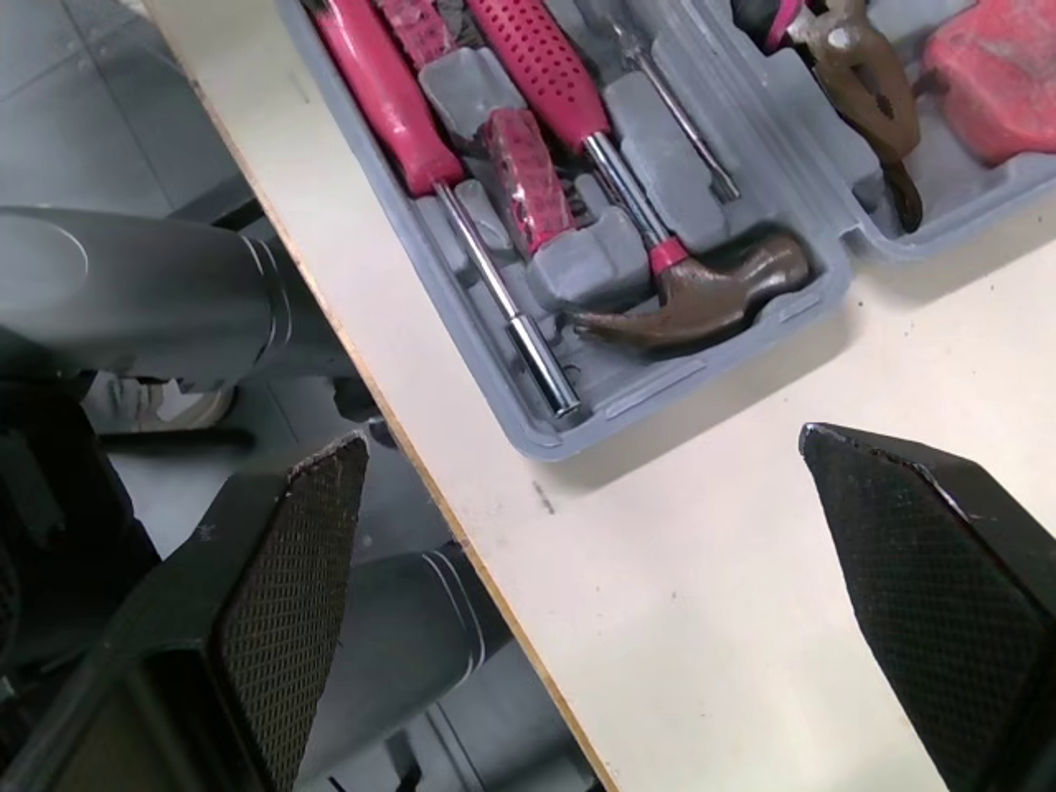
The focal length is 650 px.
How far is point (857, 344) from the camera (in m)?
0.206
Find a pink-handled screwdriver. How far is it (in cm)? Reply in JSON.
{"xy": [368, 58], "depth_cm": 22.3}
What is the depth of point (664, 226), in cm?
20.9
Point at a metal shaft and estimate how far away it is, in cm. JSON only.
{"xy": [522, 329], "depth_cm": 20.6}
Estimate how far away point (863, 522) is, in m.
0.087
